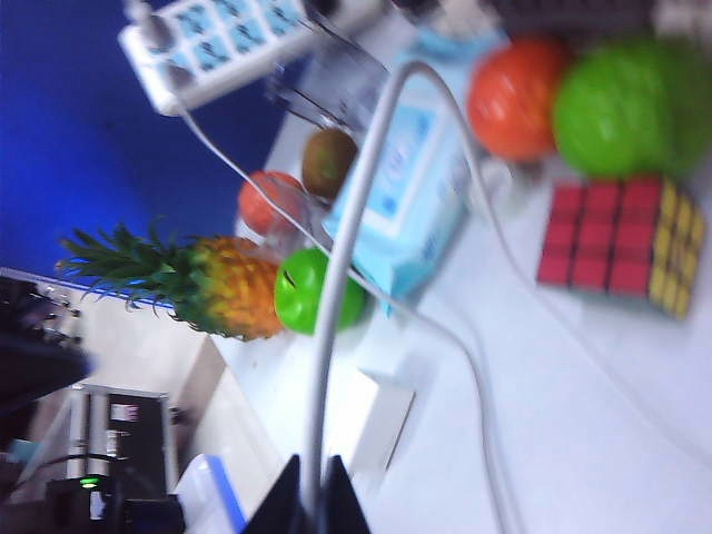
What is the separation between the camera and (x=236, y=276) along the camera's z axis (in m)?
0.482

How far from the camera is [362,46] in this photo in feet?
1.879

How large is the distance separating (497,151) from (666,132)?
0.111 m

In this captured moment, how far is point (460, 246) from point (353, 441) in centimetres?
16.9

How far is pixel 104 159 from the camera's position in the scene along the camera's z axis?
0.588 meters

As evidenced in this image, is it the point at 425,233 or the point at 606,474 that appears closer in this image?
the point at 606,474

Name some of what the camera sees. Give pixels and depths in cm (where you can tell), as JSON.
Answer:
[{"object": "green apple", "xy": [315, 292]}, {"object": "light-blue tissue pack", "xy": [412, 195], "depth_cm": 39.0}, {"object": "table", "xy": [601, 445], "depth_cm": 28.3}, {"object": "Type-C charging cable", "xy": [345, 256]}]

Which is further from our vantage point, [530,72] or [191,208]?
[191,208]

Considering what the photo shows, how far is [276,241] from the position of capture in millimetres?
495

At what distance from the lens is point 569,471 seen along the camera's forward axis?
0.293 metres

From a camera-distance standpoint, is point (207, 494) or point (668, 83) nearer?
point (668, 83)

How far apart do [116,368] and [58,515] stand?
116.26 inches

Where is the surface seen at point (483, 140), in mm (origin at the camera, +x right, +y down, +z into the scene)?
(80, -83, 336)

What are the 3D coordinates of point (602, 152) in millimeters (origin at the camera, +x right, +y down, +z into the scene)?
(120, -56, 255)

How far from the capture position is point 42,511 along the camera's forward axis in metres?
0.461

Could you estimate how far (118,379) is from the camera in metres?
3.043

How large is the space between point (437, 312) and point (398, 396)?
7.2 centimetres

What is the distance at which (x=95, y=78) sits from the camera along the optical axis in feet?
1.806
